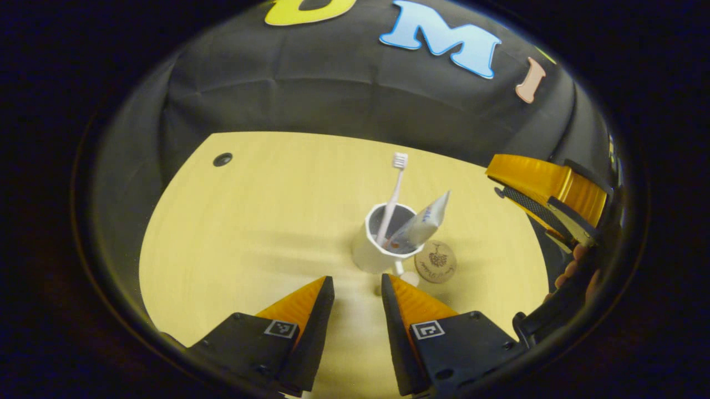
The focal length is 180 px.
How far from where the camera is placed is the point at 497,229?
0.388 m

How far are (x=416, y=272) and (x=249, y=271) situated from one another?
0.280 meters

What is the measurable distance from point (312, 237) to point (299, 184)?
0.139 meters

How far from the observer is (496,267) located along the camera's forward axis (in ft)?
0.999

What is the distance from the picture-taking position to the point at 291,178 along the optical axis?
0.369 meters

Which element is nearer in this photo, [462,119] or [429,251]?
[429,251]

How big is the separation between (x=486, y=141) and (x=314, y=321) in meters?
0.794

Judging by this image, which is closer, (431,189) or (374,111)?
(431,189)

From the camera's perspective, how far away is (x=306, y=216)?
0.314 metres

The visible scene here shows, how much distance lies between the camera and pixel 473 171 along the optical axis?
559 mm

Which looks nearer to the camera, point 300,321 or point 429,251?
point 300,321

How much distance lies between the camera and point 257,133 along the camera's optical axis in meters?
0.470

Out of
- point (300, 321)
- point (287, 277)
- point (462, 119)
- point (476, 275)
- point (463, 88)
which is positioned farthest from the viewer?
point (462, 119)

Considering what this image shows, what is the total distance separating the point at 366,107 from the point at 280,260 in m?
0.544

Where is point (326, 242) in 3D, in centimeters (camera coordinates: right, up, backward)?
(-4.9, -7.6, -28.8)

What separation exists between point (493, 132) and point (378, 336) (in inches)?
30.99

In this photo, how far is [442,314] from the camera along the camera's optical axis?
3.06 inches

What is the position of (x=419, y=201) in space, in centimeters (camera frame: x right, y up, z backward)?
(14.7, 0.2, -39.3)

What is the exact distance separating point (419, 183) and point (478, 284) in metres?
0.319

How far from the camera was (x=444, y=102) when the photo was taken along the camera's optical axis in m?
0.449

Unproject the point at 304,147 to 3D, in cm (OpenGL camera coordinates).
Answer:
(-14.0, 17.3, -45.3)

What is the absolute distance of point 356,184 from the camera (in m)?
0.393

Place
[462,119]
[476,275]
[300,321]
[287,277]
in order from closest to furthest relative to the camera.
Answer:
[300,321] < [287,277] < [476,275] < [462,119]
